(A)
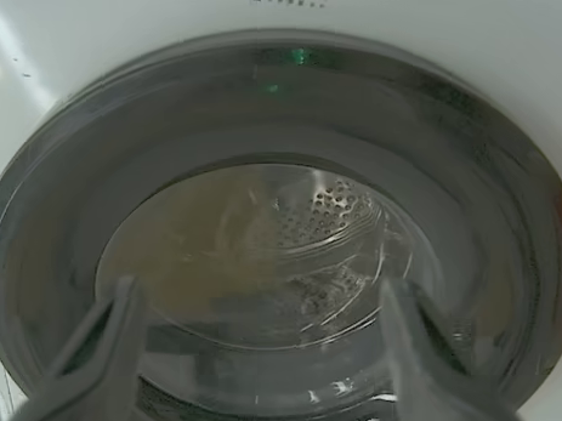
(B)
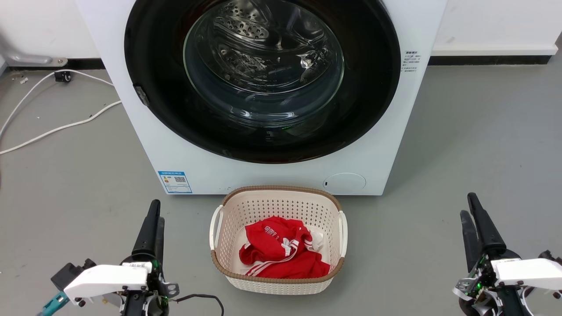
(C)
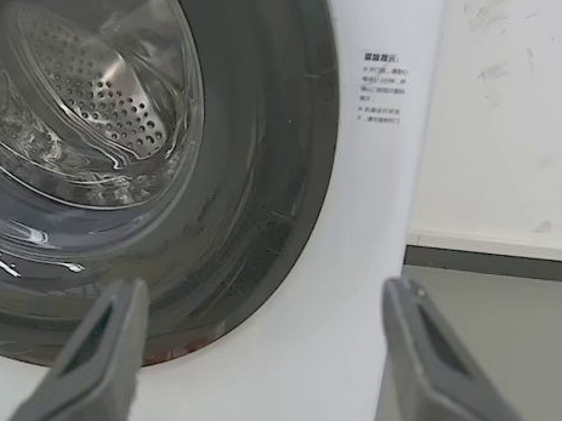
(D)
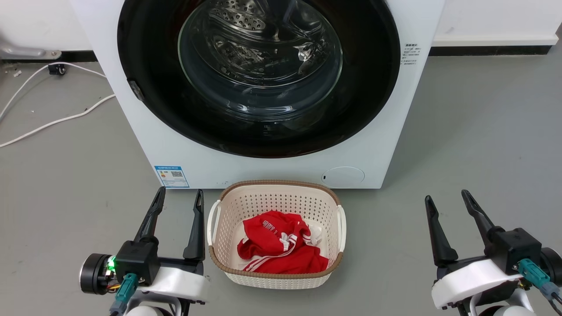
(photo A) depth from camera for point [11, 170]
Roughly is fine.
40 cm

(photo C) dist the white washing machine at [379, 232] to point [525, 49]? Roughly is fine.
64 cm

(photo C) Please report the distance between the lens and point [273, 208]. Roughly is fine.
43 cm

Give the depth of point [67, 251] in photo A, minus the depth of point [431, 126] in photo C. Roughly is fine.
-57 cm

